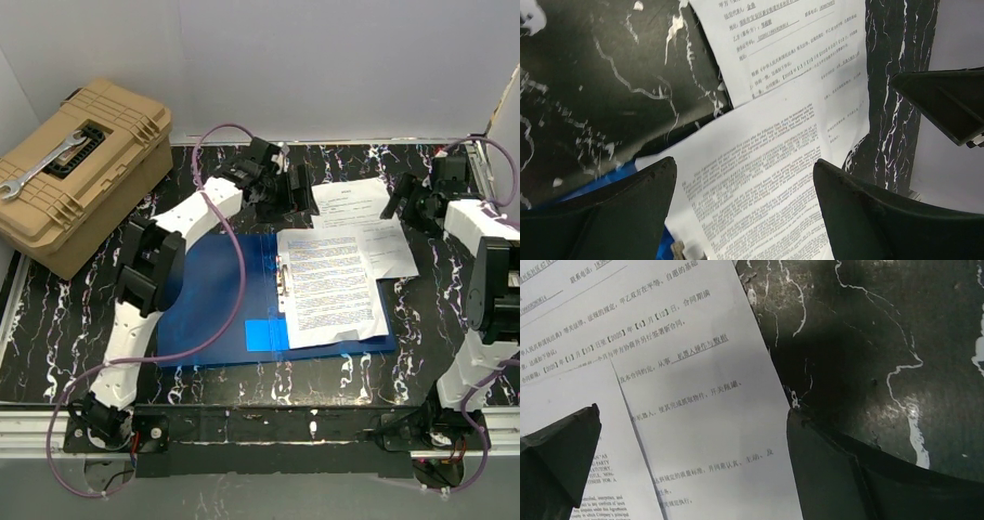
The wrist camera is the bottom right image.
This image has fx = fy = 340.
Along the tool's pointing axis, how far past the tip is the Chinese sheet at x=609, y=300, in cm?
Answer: For the fingertips to be even with the Chinese sheet at x=609, y=300, the arm must advance 9 cm.
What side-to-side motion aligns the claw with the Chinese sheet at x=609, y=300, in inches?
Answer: For the fingers to line up with the Chinese sheet at x=609, y=300, the hand should shift 2 in to the left.
